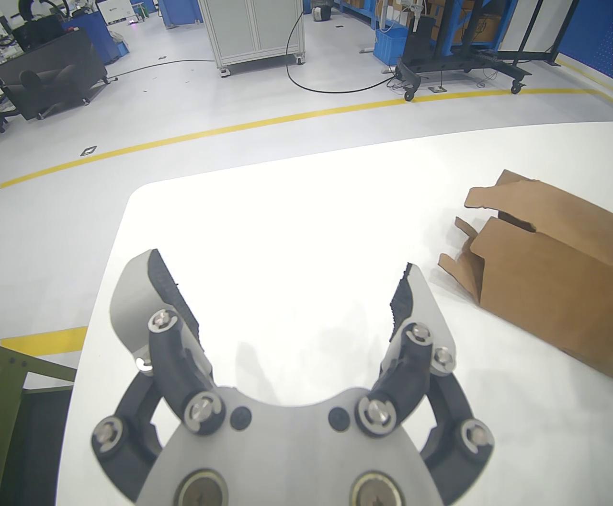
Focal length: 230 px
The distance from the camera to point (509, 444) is 15.9cm.
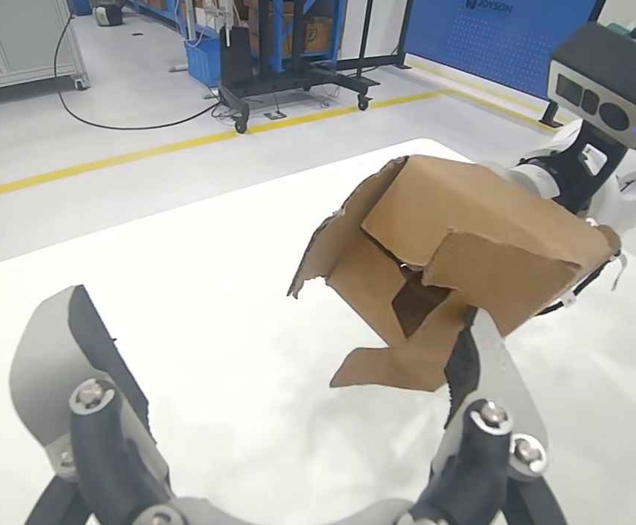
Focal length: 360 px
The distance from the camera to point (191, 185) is 170.9cm.
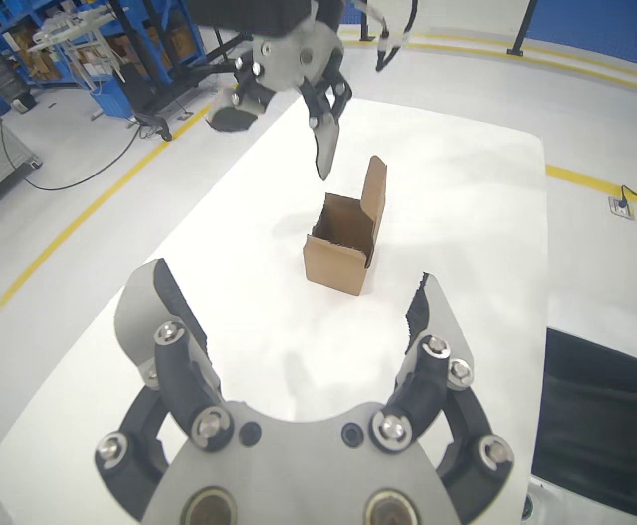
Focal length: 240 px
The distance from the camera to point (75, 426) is 28.8cm.
